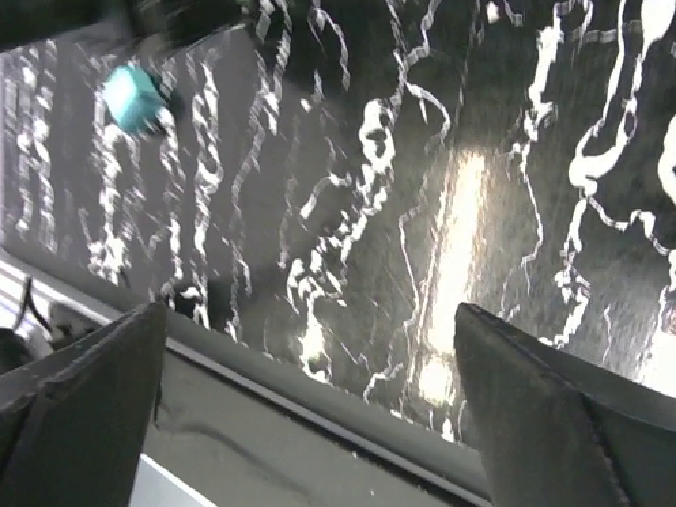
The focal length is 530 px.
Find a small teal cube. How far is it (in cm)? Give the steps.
Location: (132, 95)
Endpoints: (115, 68), (151, 131)
Size in the image = √((151 − 115)² + (131 − 68)²) = 73 px
Physical size ≈ 6.0 cm
Distance = focal length × physical size ÷ size in the image = 530 × 6.0 ÷ 73 = 43.6 cm
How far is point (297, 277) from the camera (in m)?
0.397
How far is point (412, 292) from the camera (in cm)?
34.1
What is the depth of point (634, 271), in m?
0.265
